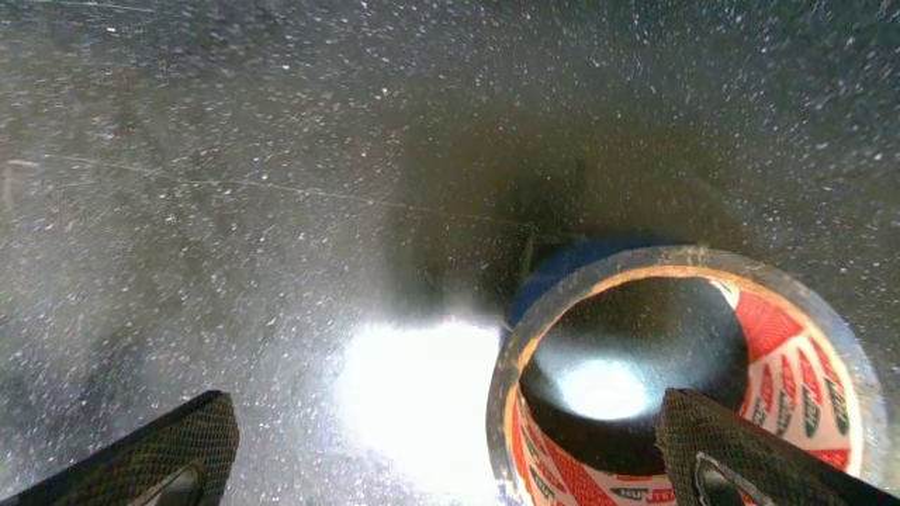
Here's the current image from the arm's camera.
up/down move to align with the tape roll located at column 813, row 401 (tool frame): 1.0 centimeters down
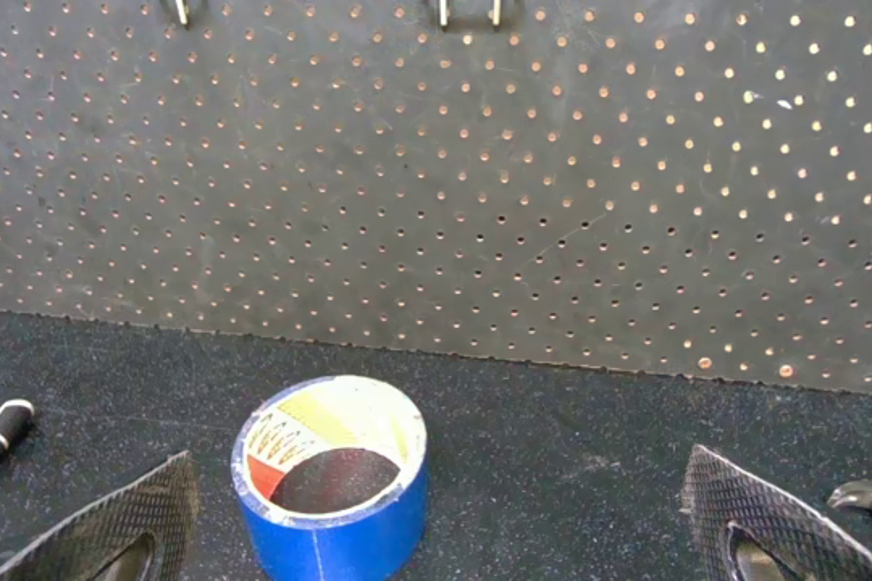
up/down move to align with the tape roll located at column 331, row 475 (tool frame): 14.7 centimeters down
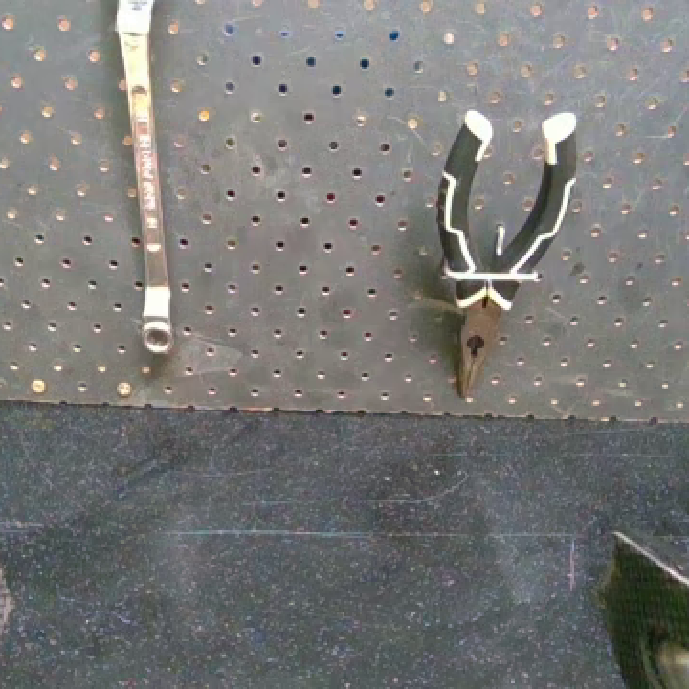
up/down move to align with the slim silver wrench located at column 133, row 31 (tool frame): 7.7 centimeters up
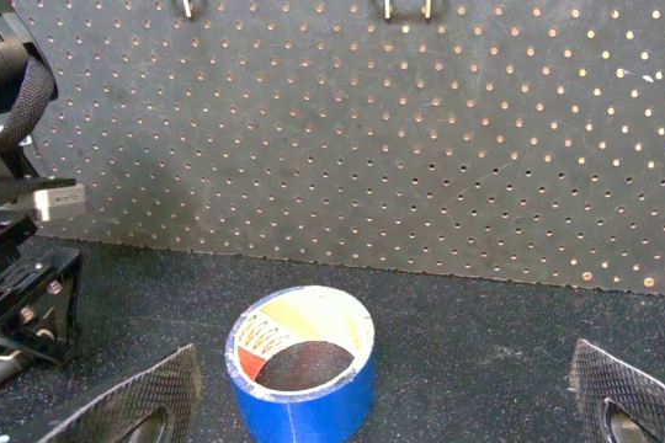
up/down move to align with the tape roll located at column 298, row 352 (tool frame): 14.6 centimeters down
